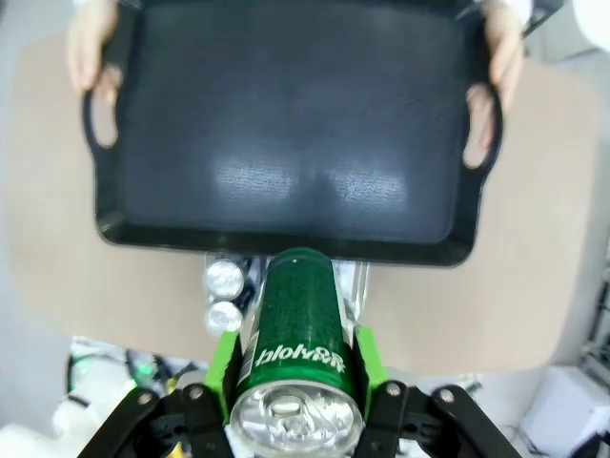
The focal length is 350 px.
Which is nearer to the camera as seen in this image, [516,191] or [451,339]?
[516,191]

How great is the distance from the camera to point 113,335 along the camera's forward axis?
1.892 feet

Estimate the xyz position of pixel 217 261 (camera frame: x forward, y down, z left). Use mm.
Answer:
(418, 31, 109)

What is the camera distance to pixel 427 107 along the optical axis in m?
0.32

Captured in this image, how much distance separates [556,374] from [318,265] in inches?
87.40

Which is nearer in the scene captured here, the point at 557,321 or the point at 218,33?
the point at 218,33

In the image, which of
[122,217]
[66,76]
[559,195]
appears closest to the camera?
[122,217]

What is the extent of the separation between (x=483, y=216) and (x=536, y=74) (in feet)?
0.94

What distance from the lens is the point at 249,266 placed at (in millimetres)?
443

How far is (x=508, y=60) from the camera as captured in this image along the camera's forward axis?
0.27 meters

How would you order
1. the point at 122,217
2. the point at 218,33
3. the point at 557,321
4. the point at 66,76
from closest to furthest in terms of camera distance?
the point at 218,33 < the point at 122,217 < the point at 66,76 < the point at 557,321

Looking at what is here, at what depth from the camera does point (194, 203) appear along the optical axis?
333 mm

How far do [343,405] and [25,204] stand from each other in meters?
0.72

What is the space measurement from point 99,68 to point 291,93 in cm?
19.8

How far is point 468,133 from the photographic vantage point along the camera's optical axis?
1.050ft

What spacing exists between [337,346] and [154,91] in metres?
0.31

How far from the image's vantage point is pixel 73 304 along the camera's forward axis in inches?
22.25

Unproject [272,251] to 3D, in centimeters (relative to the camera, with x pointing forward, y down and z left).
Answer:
(32.2, 1.3, 3.2)

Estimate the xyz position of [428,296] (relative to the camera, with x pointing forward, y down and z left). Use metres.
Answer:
(0.559, 0.100, -0.207)

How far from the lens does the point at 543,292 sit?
0.56m

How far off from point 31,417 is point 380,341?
2819 millimetres

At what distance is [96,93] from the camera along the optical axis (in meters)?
0.29
